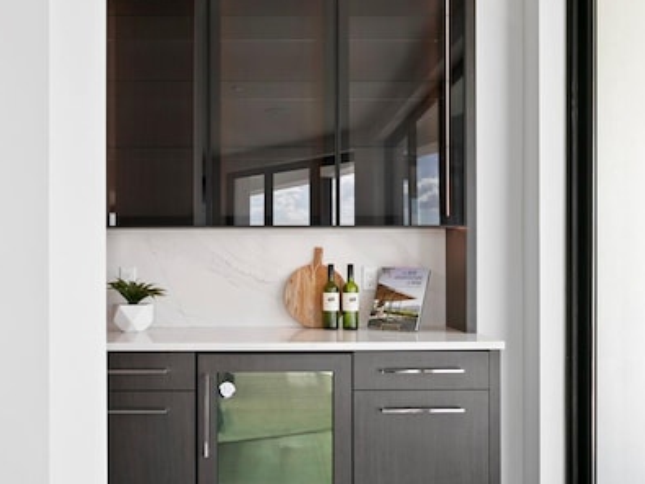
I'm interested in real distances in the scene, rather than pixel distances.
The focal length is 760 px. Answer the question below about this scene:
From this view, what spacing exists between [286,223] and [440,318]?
91cm

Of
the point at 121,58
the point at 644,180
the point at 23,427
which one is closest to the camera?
the point at 23,427

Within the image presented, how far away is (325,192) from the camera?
10.6 ft

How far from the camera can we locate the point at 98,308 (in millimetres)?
1623

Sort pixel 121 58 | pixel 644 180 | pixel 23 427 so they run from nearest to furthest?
1. pixel 23 427
2. pixel 644 180
3. pixel 121 58

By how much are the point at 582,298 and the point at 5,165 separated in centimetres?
253

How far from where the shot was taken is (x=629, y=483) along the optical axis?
9.05 feet

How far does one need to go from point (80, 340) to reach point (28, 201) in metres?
0.33

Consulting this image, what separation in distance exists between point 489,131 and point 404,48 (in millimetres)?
548

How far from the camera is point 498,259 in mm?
3448

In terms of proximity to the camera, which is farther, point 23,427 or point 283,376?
point 283,376

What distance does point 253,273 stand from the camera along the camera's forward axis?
3.50 m

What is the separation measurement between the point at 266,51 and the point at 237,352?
129 cm

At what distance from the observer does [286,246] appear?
3.51 meters

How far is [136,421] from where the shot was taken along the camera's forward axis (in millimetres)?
2777

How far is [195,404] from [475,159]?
161cm

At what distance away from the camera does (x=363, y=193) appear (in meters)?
3.22

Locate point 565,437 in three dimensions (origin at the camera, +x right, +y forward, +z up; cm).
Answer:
(102, 323, -82)

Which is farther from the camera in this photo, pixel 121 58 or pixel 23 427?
pixel 121 58

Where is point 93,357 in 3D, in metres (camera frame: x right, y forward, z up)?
(-0.48, 1.57, -0.24)

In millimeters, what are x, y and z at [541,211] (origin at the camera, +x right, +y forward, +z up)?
(920, 3255, 126)

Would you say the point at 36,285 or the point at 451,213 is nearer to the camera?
the point at 36,285

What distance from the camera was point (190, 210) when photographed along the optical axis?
126 inches
